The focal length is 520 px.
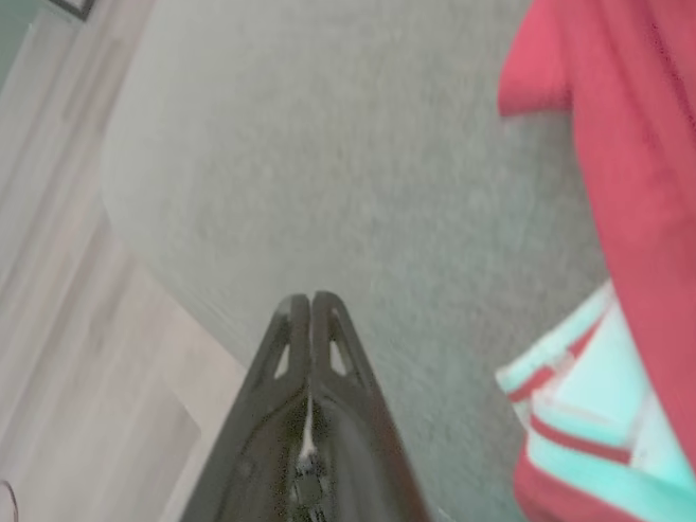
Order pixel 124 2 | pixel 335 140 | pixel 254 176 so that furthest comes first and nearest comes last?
pixel 124 2 > pixel 254 176 > pixel 335 140

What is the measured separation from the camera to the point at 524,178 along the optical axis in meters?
0.145

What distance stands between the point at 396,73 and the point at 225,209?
0.116 m

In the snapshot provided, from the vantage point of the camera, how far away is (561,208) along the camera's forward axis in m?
0.137

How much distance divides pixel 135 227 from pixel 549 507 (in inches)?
12.24

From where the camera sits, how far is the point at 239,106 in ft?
0.868

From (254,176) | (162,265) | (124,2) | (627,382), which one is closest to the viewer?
(627,382)

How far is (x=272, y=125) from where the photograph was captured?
0.788 feet

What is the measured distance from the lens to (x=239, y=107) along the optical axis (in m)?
0.264

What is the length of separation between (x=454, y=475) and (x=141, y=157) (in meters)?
0.306

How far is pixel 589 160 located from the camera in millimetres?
104

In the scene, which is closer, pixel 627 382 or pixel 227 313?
pixel 627 382

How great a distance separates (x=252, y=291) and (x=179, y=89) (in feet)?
0.559

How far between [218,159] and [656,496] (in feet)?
0.777

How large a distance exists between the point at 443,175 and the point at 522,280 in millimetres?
43

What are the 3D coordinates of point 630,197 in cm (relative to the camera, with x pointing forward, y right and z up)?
(9.8, 5.1, 1.1)

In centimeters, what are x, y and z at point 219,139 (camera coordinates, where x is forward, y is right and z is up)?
(27.5, -6.9, 6.5)

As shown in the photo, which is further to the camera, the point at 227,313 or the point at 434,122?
the point at 227,313

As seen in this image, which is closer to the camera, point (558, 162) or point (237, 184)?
point (558, 162)

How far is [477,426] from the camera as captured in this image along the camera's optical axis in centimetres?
14.8

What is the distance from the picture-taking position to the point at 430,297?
6.41 inches

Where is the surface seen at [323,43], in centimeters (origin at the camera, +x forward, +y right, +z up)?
(22.2, -1.1, 9.2)

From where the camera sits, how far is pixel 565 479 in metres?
0.108
